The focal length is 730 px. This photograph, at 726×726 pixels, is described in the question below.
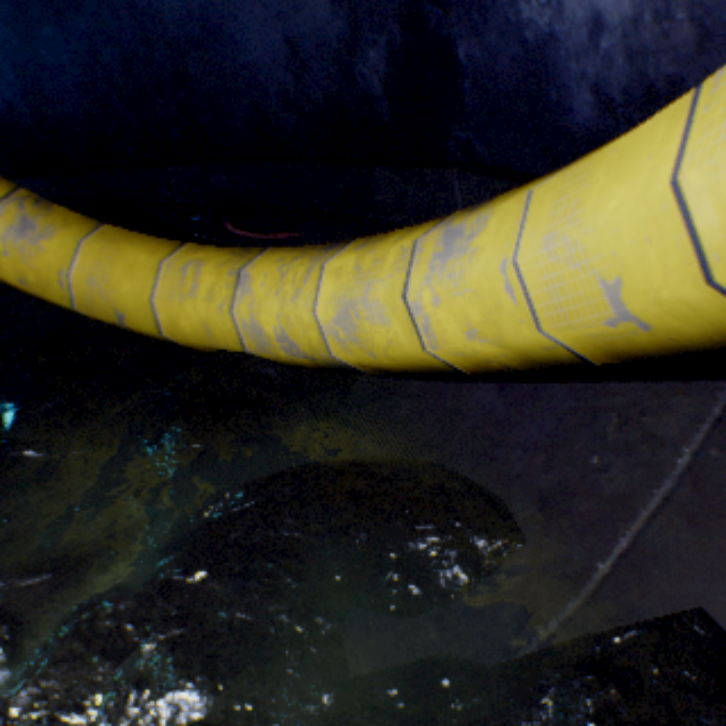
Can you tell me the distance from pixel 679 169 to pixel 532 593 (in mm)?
922

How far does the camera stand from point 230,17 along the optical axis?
385 cm

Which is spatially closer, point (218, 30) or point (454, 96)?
point (454, 96)

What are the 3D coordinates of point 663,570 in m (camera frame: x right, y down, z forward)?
(0.60, 0.41, 1.38)

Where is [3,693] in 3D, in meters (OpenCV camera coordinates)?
(-0.77, 0.71, 1.55)

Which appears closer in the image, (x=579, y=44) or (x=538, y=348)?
(x=538, y=348)

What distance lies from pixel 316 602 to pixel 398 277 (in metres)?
0.83

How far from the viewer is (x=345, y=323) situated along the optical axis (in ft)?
6.95

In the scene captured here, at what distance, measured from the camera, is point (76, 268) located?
2.99 metres

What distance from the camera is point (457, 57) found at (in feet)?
8.94

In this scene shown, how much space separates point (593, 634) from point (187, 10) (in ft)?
12.7

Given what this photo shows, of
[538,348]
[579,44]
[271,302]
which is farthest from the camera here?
[271,302]

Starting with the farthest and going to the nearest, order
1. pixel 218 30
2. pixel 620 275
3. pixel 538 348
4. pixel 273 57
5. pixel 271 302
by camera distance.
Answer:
pixel 218 30
pixel 273 57
pixel 271 302
pixel 538 348
pixel 620 275

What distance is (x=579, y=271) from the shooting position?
126cm

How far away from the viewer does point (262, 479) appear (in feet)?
6.71

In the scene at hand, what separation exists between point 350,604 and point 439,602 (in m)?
0.22

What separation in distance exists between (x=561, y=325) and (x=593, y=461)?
1.58 ft

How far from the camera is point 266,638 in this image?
1.56 m

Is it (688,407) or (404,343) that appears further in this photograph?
(404,343)

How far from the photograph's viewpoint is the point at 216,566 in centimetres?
170

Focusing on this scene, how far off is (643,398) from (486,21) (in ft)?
4.74

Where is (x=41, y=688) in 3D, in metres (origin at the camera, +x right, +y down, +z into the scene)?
(-0.64, 0.66, 1.45)

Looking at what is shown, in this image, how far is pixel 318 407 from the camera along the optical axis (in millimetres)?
2474
